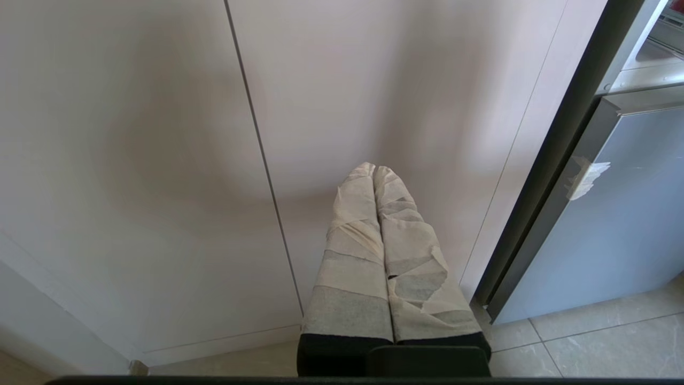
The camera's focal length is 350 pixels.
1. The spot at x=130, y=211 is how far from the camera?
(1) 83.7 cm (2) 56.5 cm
(2)
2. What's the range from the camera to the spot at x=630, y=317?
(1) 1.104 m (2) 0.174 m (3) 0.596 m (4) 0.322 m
(1)
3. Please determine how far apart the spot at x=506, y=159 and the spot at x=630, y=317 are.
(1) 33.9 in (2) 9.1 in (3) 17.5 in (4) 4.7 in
(1)
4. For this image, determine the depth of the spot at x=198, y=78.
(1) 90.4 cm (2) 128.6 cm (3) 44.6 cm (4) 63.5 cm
(3)
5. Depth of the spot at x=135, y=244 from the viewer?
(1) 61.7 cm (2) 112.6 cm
(1)
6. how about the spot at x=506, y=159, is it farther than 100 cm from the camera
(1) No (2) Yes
(1)
